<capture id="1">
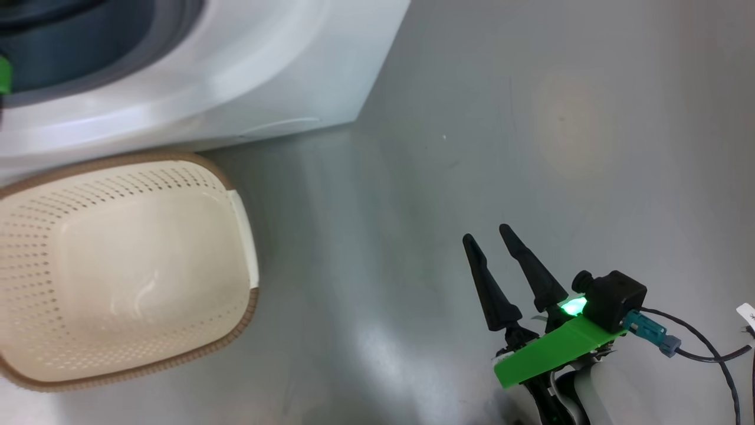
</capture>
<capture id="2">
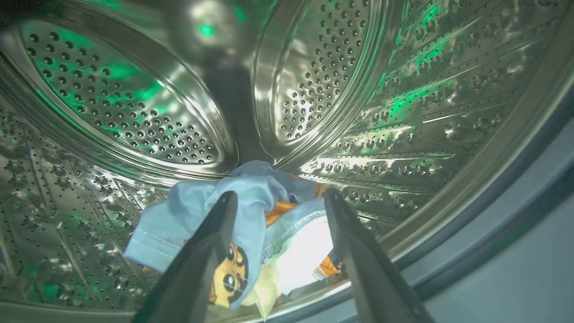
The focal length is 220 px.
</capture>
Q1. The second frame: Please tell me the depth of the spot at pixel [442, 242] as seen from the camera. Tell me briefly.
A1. Roughly 12.4 centimetres.

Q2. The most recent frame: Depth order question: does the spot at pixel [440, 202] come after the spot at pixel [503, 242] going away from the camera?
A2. yep

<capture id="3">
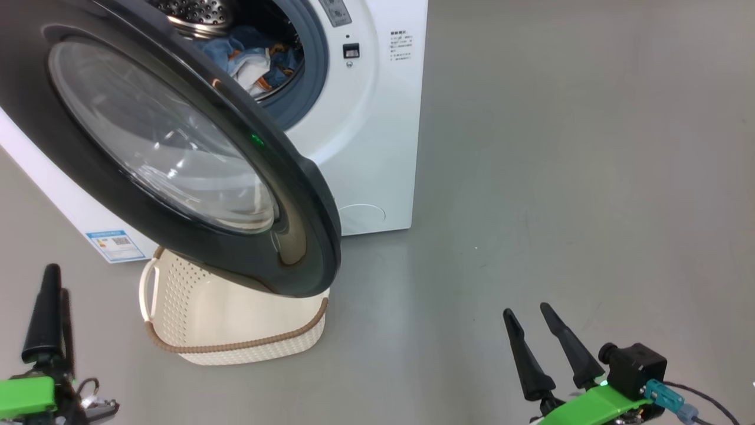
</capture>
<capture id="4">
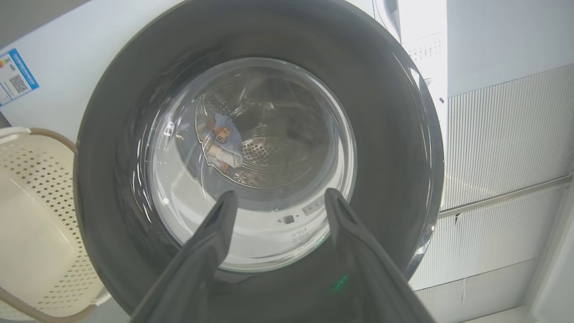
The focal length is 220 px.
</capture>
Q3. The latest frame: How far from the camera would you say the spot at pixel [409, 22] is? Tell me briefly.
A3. Depth: 33.0 centimetres.

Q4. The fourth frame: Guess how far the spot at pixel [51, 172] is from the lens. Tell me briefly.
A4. 38.2 centimetres, roughly.

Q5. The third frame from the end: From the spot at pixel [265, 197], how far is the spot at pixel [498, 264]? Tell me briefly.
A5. That's roughly 12.3 centimetres.

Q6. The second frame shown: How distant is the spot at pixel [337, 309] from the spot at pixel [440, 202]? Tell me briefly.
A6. 9.3 centimetres

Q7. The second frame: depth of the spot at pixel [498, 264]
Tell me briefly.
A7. Estimated at 10.1 centimetres.

